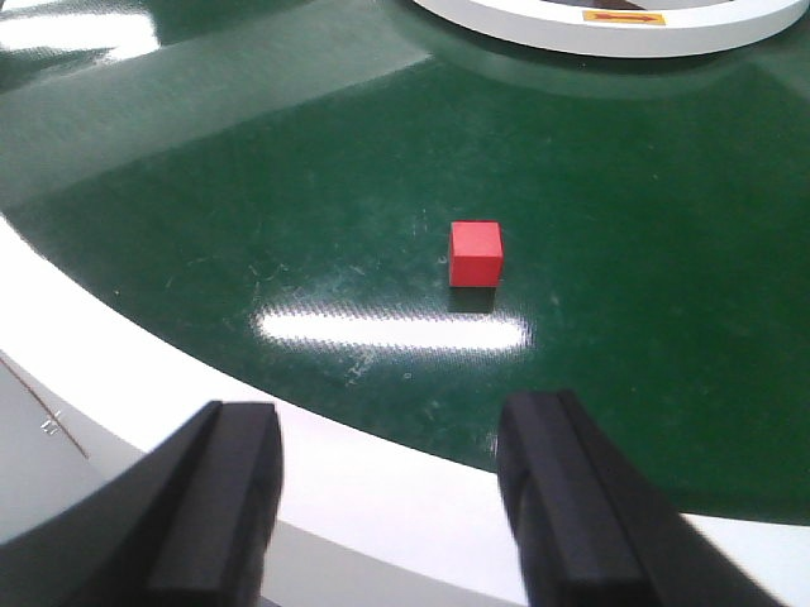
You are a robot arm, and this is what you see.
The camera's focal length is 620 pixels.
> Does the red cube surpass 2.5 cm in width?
Yes.
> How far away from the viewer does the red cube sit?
Around 44.0 cm.
